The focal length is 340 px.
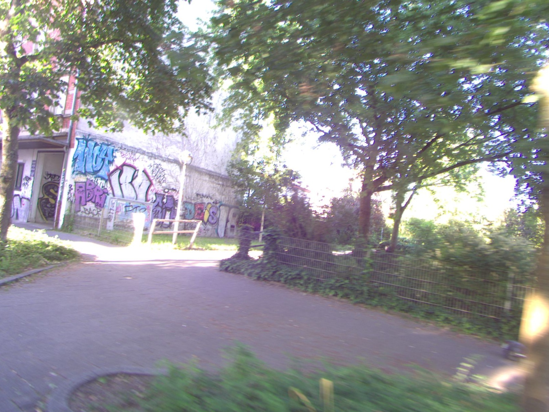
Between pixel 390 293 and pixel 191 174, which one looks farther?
pixel 191 174

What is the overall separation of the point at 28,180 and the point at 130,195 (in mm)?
4771

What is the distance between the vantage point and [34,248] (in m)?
7.54

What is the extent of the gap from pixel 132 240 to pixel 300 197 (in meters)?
7.28

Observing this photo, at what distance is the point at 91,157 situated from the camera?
14.9 metres

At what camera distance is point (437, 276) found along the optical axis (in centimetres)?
660

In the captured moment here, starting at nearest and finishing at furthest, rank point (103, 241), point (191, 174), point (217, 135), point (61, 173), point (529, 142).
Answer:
1. point (529, 142)
2. point (103, 241)
3. point (61, 173)
4. point (191, 174)
5. point (217, 135)

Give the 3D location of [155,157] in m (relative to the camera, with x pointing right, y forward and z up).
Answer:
(-6.23, 17.66, 2.45)

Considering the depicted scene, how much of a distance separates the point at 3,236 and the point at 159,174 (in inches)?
435

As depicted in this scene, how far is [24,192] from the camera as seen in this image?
53.5 ft

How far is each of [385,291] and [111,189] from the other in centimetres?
1348

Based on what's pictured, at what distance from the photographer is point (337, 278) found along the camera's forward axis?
7526mm

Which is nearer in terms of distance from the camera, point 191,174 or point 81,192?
point 81,192

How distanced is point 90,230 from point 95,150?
352 centimetres

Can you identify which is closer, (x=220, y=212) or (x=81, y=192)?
(x=81, y=192)

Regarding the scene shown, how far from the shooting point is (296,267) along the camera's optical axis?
29.2 ft

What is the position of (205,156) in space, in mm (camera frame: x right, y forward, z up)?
(-4229, 20757, 2939)

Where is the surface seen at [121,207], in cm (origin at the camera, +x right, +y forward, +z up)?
(-711, 1566, -6)

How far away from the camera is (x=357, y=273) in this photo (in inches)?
291

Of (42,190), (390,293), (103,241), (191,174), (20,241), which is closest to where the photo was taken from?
(390,293)

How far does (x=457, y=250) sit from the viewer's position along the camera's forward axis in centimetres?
652

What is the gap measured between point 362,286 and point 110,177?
1301 cm

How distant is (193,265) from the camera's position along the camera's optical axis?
980 cm
